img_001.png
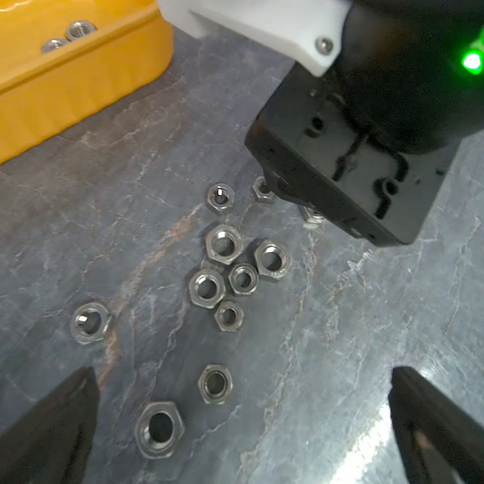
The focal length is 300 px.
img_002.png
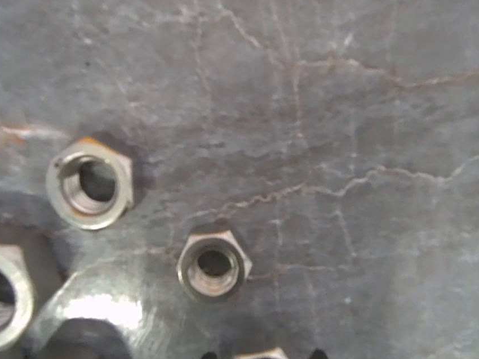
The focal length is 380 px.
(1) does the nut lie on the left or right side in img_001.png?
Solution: Left.
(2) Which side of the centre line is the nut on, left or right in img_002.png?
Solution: Left.
